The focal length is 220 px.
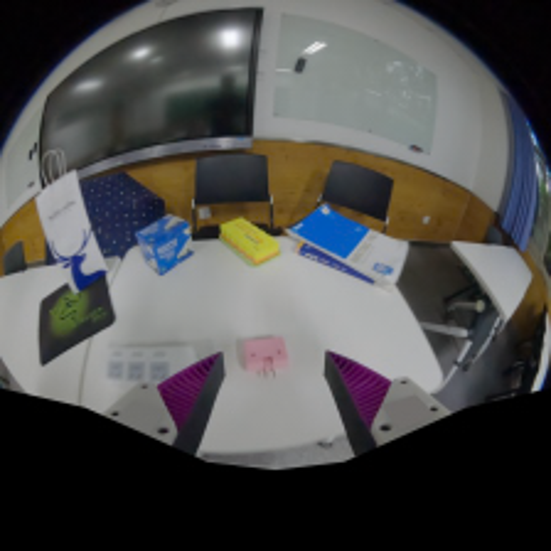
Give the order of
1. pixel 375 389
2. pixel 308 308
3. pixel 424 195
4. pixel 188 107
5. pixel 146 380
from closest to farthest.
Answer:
pixel 375 389
pixel 146 380
pixel 308 308
pixel 188 107
pixel 424 195

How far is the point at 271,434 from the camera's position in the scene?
9.54 inches

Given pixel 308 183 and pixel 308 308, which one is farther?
pixel 308 183

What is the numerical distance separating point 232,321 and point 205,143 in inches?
46.15

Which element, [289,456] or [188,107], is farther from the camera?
[188,107]

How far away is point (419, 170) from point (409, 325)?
6.064 ft

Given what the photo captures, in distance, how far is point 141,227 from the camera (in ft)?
3.185

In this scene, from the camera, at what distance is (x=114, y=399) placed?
228 millimetres

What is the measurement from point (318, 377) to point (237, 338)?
0.153 metres

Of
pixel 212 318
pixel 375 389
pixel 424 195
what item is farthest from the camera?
pixel 424 195

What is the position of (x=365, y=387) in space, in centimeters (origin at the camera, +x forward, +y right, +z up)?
(10.3, 5.1, -6.4)

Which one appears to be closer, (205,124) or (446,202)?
(205,124)

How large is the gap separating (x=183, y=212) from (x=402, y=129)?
1.889 metres

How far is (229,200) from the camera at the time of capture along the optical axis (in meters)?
1.181

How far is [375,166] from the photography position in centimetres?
144.2

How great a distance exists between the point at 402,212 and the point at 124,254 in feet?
7.525

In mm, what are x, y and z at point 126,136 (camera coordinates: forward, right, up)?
(873, -945, 875)

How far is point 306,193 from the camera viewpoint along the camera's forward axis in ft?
5.082

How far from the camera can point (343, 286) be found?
1.561ft

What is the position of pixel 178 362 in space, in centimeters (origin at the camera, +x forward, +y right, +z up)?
(28.4, -14.8, -13.4)

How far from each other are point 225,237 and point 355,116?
138.3 cm

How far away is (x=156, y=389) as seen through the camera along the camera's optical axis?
92mm

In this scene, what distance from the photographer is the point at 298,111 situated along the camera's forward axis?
1.107 meters
